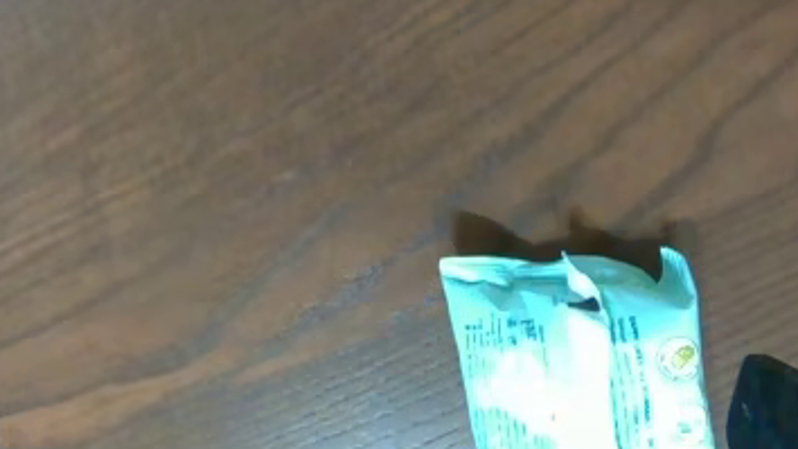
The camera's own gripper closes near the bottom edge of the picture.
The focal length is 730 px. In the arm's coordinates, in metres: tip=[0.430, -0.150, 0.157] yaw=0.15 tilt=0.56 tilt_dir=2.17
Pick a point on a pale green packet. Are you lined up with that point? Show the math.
Pale green packet: pixel (580, 339)
Where the gripper would land: (464, 303)
Offset right in the picture ~ 0.035 m
Offset up in the picture ~ -0.009 m
Picture right, in the arm's axes = (cos(yaw), sin(yaw)) = (cos(0.15), sin(0.15)) = (0.989, 0.149)
Picture up, in the arm's axes = (-sin(yaw), cos(yaw)) = (-0.149, 0.989)
Move = offset right * picture right + offset up * picture up = 0.035 * (0.989, 0.149) + (-0.009) * (-0.149, 0.989) = (0.036, -0.004) m
Target = tip + move = (0.430, -0.150) + (0.036, -0.004) = (0.466, -0.154) m
Length of the move = sqrt(0.036**2 + (-0.004)**2) = 0.036 m
Lined up (within 0.02 m)? 0.036 >= 0.02, so no
